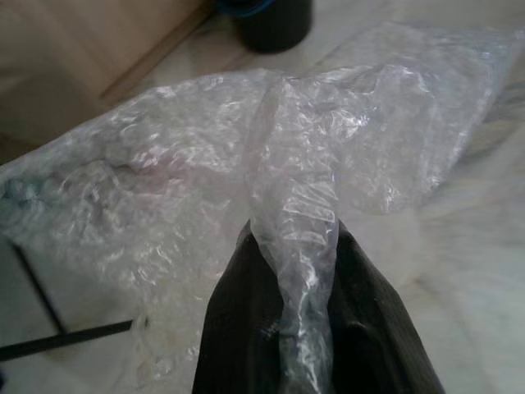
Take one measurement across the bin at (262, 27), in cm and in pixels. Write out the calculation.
Actual size: about 21.2 cm
Opposite edges: (234, 27), (311, 27)
Apparent size = 311 - 234 = 77 px
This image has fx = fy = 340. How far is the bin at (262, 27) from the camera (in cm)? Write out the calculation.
Depth = focal length * actual size / apparent size = 340 * 21.2 / 77 = 93.6 cm
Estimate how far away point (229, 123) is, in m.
0.12
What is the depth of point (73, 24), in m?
0.82
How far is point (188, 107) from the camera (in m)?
0.13
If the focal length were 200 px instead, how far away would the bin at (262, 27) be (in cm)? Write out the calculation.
Depth = focal length * actual size / apparent size = 200 * 21.2 / 77 = 55.1 cm
